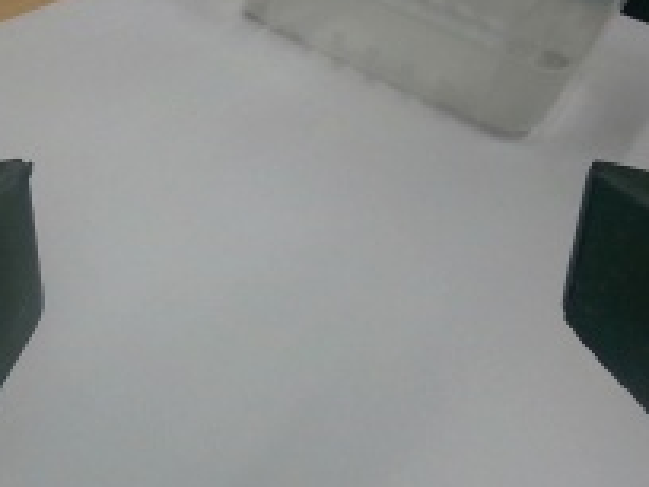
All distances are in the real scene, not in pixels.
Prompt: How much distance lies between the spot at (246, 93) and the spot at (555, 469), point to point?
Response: approximately 10.0 inches

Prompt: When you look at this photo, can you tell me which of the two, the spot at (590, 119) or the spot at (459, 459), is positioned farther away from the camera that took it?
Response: the spot at (590, 119)

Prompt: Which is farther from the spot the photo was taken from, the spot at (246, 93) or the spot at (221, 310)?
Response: the spot at (246, 93)

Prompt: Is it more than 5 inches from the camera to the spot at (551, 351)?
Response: yep

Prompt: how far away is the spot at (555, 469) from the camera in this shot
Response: approximately 10.7 inches

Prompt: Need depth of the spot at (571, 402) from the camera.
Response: approximately 11.5 inches

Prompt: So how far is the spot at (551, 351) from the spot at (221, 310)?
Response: approximately 5.7 inches

